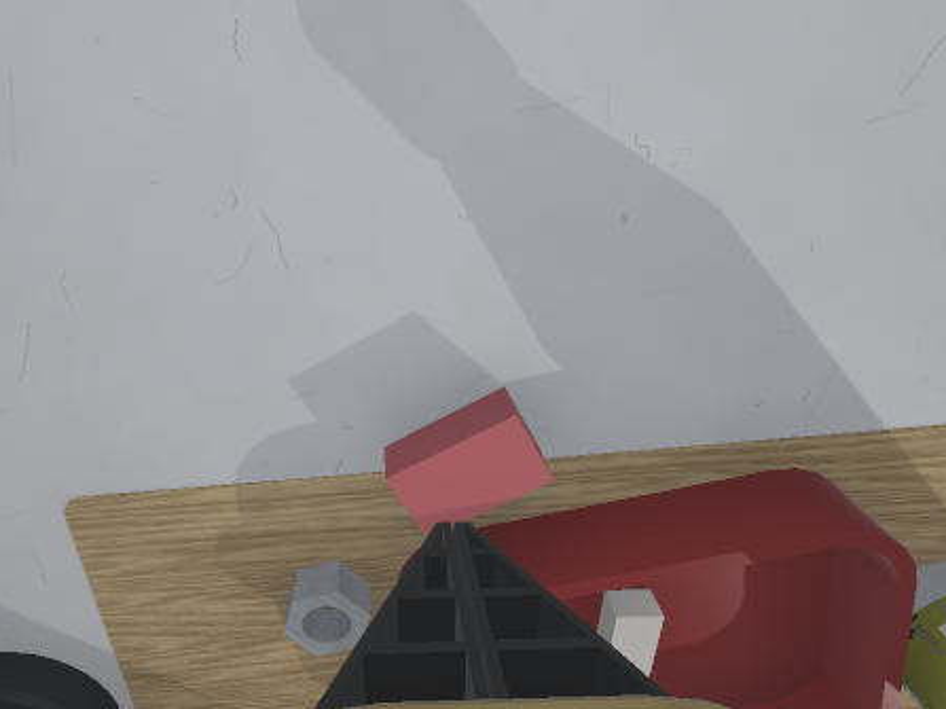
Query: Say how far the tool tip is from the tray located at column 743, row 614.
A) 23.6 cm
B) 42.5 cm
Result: A)
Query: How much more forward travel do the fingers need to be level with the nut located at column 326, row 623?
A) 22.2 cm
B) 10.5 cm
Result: B)
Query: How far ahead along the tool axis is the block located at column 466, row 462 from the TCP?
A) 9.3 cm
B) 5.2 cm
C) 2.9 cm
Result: A)
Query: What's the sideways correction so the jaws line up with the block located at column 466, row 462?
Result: Right by 1.7 cm.
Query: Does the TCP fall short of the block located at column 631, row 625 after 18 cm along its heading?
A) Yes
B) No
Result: B)
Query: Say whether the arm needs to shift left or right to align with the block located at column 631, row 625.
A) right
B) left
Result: A)
